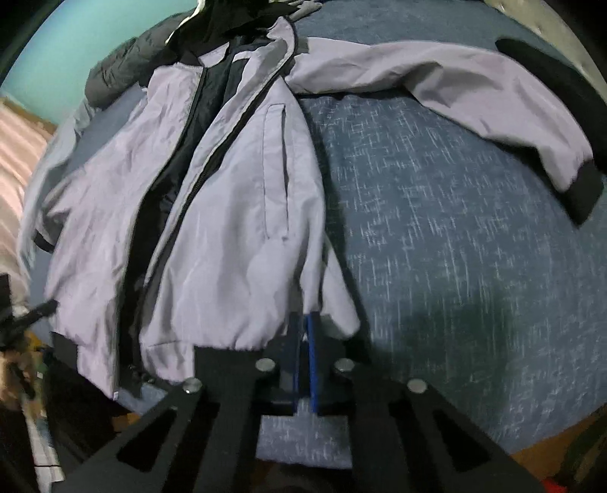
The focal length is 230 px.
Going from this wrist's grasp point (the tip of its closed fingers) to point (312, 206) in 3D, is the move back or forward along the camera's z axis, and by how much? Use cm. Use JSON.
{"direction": "forward", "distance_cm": 2.7}

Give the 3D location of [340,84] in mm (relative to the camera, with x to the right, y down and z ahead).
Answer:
(44, -204, 216)

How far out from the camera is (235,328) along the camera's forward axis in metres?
0.144

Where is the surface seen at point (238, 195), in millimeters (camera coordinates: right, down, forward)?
(-49, -48, 168)

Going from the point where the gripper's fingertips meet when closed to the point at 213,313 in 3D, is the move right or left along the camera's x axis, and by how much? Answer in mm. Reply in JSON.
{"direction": "left", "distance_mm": 62}

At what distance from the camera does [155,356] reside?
0.161 metres

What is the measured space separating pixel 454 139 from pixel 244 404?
253 millimetres

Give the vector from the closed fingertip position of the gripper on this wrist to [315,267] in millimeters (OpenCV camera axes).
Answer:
(6, -31, 15)

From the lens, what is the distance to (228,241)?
0.523 feet

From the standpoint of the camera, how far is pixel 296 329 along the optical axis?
0.110 meters

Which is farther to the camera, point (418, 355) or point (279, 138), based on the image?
point (279, 138)

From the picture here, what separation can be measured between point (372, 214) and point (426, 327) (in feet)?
0.301

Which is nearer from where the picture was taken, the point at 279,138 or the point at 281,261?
the point at 281,261

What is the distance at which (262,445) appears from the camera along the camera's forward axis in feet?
0.453

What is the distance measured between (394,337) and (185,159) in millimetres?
277

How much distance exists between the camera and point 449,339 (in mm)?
124

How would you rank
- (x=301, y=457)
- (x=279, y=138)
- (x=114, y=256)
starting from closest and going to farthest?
(x=301, y=457) < (x=279, y=138) < (x=114, y=256)

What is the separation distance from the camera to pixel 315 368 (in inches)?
3.26

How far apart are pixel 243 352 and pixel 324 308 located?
0.059m

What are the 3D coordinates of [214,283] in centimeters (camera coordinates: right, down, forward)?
(-6.1, 1.7, 15.2)

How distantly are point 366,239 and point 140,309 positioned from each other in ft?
0.688

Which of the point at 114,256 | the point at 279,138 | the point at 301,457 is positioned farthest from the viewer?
the point at 114,256

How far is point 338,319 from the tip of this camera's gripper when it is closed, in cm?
2.1

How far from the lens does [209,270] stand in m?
0.157

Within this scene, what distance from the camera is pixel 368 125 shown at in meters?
0.206

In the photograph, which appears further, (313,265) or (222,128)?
(222,128)

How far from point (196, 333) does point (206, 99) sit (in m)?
0.323
